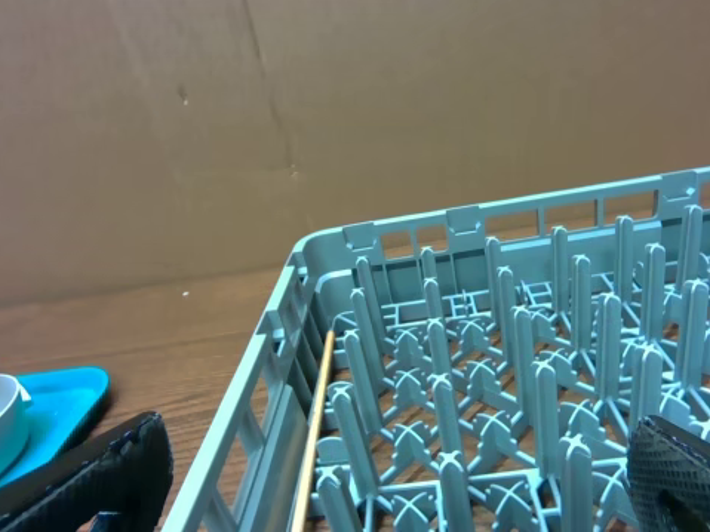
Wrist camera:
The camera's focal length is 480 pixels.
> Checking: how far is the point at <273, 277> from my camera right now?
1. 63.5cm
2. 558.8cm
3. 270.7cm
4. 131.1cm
1
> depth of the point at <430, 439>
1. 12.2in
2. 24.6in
1
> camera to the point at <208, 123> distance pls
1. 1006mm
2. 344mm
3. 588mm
3
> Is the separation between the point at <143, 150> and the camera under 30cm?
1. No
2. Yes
1
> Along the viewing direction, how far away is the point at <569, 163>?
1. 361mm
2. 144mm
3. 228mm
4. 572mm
4
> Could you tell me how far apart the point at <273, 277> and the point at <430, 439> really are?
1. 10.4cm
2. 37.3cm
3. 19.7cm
2
